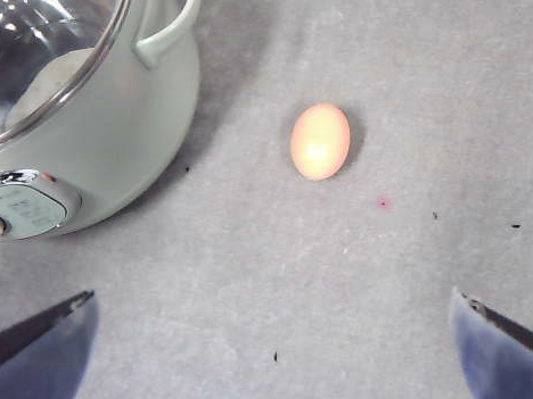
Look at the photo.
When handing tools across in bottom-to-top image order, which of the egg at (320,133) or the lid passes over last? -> the lid
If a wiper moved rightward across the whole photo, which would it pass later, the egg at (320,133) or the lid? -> the egg
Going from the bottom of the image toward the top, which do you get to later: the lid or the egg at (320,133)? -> the lid
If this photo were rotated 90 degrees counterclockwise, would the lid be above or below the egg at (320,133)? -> below
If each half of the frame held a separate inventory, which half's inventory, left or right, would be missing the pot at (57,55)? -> right
